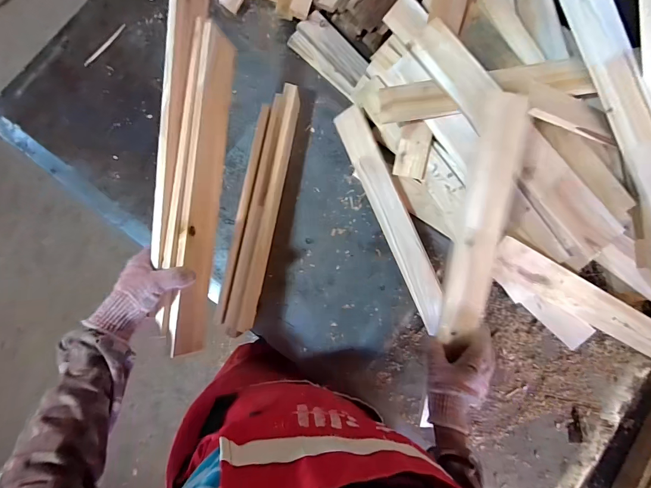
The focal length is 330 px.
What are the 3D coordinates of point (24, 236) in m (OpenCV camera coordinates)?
(-1.262, -0.031, 1.386)

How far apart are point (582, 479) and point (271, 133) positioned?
0.943 metres

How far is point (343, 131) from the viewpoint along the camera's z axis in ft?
2.271

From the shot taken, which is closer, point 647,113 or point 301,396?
point 301,396

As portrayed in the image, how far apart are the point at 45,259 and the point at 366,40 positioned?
1.555m

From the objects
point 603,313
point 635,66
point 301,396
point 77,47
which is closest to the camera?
point 301,396

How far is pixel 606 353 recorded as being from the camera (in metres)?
0.696

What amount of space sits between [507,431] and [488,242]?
44.2 centimetres

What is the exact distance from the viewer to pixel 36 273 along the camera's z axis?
1.412 meters

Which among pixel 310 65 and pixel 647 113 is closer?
pixel 647 113

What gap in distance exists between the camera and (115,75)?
74.2cm

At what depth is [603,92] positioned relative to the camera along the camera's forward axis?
1.834 ft

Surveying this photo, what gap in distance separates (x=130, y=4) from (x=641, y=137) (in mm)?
1063

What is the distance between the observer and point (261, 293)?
27.34 inches

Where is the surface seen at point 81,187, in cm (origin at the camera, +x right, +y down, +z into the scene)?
(-51.9, -12.1, 70.4)

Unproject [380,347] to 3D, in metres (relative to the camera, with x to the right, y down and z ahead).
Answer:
(0.115, 0.216, 0.686)

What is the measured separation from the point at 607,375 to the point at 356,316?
53.9 centimetres

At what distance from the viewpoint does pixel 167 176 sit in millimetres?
475

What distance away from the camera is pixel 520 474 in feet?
2.199

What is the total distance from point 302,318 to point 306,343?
5.3 cm

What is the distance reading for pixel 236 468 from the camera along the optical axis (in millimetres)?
234

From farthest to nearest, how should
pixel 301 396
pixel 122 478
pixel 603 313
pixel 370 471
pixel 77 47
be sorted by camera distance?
pixel 122 478 > pixel 77 47 > pixel 603 313 > pixel 301 396 > pixel 370 471
